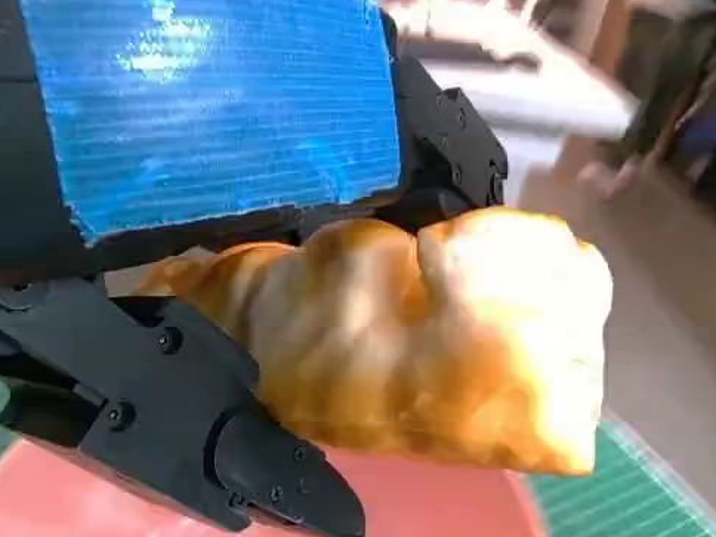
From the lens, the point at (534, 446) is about 9 cm away.
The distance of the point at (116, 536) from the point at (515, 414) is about 20 cm.
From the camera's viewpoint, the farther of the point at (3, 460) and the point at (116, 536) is the point at (116, 536).
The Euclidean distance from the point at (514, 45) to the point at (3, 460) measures 110 cm.
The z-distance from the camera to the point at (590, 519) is 31 cm.
